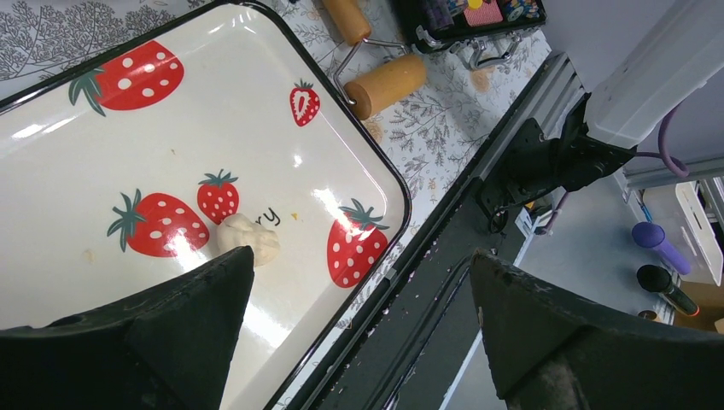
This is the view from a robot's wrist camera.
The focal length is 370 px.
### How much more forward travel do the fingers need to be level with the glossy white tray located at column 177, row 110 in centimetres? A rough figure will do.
About 16 centimetres.

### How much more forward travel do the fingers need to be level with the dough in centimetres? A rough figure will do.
About 8 centimetres.

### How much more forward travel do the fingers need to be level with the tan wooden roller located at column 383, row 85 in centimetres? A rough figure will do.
About 24 centimetres.

